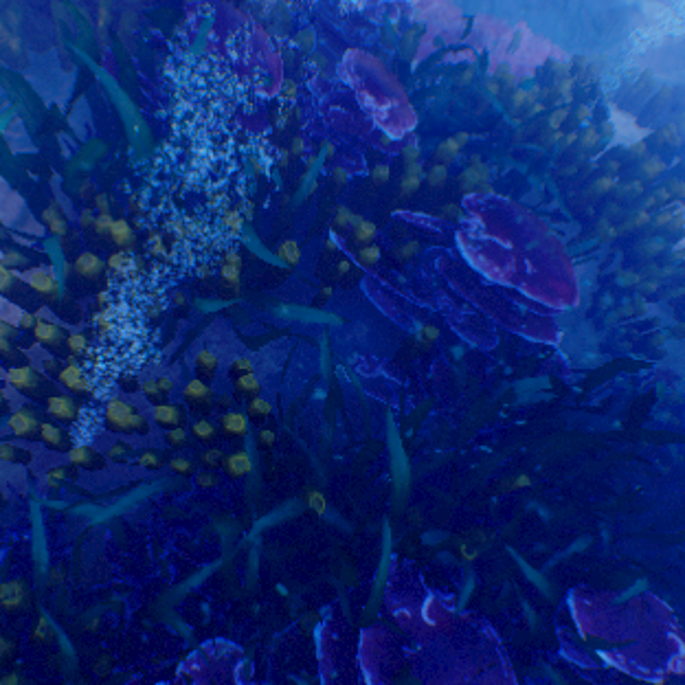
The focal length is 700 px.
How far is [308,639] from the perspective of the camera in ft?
13.8

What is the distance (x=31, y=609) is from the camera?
3847mm

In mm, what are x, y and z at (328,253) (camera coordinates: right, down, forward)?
(-116, -628, 5070)

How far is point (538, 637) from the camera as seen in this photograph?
4404 millimetres

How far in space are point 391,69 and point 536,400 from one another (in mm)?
3760

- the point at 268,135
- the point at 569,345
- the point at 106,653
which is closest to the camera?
the point at 106,653

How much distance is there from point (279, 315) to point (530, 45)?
839 cm

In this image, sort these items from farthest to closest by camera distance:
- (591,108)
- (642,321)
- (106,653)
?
1. (591,108)
2. (642,321)
3. (106,653)

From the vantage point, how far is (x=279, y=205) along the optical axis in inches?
204

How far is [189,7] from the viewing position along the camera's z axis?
4.76 m

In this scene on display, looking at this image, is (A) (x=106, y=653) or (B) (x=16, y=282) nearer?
(A) (x=106, y=653)

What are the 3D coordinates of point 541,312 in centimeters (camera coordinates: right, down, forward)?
(138, -20, 502)

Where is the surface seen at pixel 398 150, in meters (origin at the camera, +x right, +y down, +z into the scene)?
(0.42, -1.50, 5.63)

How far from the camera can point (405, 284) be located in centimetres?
523

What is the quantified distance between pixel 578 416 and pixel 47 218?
12.1 feet

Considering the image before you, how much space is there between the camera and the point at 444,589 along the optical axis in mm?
4232

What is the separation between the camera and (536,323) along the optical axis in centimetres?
508

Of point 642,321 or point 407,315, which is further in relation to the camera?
point 642,321

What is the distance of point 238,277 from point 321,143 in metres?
1.38

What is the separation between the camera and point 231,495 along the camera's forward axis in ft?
14.6

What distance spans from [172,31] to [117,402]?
7.80ft

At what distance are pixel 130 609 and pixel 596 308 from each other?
488 cm

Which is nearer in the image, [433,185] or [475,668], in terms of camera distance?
[475,668]
